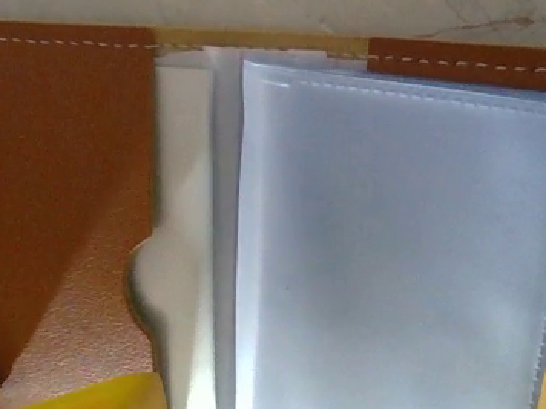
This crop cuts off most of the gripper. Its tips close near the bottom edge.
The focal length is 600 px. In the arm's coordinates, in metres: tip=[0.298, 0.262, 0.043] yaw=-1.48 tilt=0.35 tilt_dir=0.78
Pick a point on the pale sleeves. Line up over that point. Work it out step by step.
Pale sleeves: pixel (410, 299)
Going straight down, the gripper lands at: (363, 374)
Offset right in the picture ≈ 0.008 m
Offset up in the picture ≈ 0.014 m
Picture right, in the arm's axes = (cos(yaw), sin(yaw)) = (cos(-1.48), sin(-1.48)) = (0.091, -0.996)
Picture up, in the arm's axes = (-sin(yaw), cos(yaw)) = (0.996, 0.091)
Move = offset right × picture right + offset up × picture up = 0.008 × (0.091, -0.996) + 0.014 × (0.996, 0.091) = (0.015, -0.007) m
New position = tip + move = (0.298, 0.262) + (0.015, -0.007) = (0.313, 0.255) m
Distance to move = √(0.015² + (-0.007)²) = 0.017 m
Lined up before moving (within 0.02 m)? 0.017 < 0.02, so yes
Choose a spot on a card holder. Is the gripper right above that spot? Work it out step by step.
Card holder: pixel (26, 176)
Going straight down, the gripper lands at: (363, 374)
Offset right in the picture ≈ -0.074 m
Offset up in the picture ≈ 0.030 m
Picture right, in the arm's axes = (cos(yaw), sin(yaw)) = (cos(-1.48), sin(-1.48)) = (0.091, -0.996)
Picture up, in the arm's axes = (-sin(yaw), cos(yaw)) = (0.996, 0.091)
Move = offset right × picture right + offset up × picture up = -0.074 × (0.091, -0.996) + 0.030 × (0.996, 0.091) = (0.023, 0.076) m
New position = tip + move = (0.298, 0.262) + (0.023, 0.076) = (0.321, 0.338) m
Distance to move = √(0.023² + 0.076²) = 0.079 m
Lined up (within 0.02 m)? 0.079 ≥ 0.02, so no
